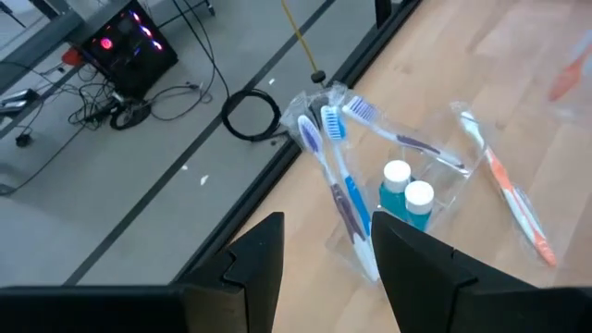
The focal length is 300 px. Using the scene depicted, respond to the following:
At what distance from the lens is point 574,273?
0.865 ft

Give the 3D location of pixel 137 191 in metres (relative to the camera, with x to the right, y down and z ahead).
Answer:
(-0.909, 0.127, 1.681)

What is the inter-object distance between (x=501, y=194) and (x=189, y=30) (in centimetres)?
263.8

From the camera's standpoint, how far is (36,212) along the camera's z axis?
6.078 ft

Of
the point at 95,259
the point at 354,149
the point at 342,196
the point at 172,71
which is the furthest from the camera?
the point at 172,71

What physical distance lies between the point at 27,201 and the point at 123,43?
121.2cm

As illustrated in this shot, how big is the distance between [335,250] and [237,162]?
1289 millimetres

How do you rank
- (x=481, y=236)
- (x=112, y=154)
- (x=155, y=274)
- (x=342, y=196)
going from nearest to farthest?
(x=342, y=196) → (x=481, y=236) → (x=155, y=274) → (x=112, y=154)

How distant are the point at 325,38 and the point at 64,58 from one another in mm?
1793

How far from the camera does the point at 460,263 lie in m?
0.067

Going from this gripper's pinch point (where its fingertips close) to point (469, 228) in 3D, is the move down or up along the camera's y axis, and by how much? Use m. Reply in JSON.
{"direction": "down", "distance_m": 0.041}

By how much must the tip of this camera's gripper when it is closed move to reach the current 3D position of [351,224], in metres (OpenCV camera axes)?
(0.037, 0.030, 0.157)

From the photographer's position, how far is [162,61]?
7.221ft

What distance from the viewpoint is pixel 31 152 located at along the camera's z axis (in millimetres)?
2206

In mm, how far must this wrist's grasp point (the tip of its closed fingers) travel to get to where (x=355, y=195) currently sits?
163

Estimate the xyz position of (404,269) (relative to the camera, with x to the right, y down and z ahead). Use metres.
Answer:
(0.028, 0.027, 0.079)

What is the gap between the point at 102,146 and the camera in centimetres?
199.6

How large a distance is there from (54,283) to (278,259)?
198.6cm

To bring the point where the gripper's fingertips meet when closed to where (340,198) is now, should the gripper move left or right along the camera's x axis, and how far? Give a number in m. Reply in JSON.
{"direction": "right", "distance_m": 0.027}

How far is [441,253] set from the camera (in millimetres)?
72

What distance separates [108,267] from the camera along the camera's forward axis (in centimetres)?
147.6

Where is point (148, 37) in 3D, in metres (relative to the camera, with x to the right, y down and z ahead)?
(-1.048, -0.921, 2.075)

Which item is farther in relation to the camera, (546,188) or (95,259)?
(95,259)

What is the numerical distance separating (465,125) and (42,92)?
2.691 metres

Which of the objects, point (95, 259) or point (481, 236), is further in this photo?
point (95, 259)

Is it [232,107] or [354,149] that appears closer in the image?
[354,149]

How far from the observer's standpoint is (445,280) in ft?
0.202
